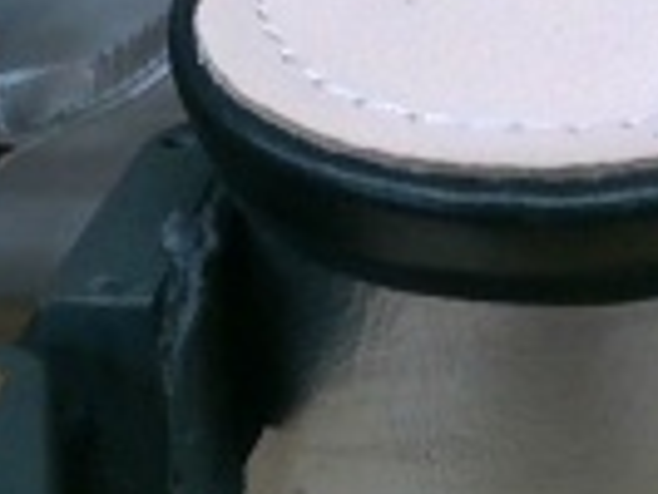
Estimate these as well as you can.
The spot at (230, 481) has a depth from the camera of 8.4 centimetres.
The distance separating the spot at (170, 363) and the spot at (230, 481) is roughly 1.7 centimetres.
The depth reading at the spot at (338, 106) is 7.1 centimetres.
